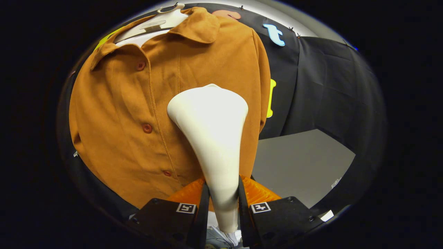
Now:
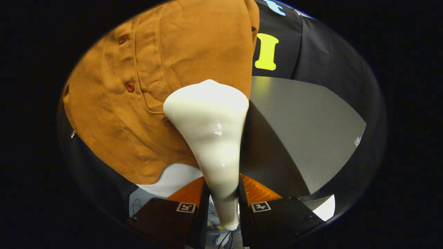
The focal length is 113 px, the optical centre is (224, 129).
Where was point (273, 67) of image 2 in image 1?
[270, 114]
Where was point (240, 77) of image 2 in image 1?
[247, 166]
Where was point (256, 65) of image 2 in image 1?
hidden
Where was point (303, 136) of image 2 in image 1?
hidden
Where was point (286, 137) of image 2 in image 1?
hidden
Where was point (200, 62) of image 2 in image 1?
hidden
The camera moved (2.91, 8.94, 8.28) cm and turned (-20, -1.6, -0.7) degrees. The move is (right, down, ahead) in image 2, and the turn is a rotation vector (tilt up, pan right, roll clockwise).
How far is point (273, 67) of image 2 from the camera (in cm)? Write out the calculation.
Match in image 1: (270, 114)
Lens distortion: too large to triangulate
Depth by eye ~ 61.0 cm
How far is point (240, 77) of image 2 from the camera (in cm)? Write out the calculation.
Match in image 1: (247, 166)
Lens distortion: too large to triangulate
Depth by eye ~ 13.8 cm
